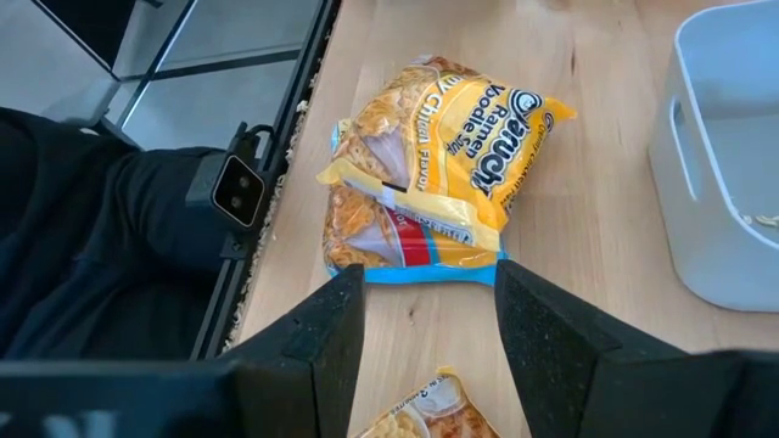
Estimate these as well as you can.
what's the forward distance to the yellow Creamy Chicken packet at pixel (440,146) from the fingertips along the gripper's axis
12.4 cm.
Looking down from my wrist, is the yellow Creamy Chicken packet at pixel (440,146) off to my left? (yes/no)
No.
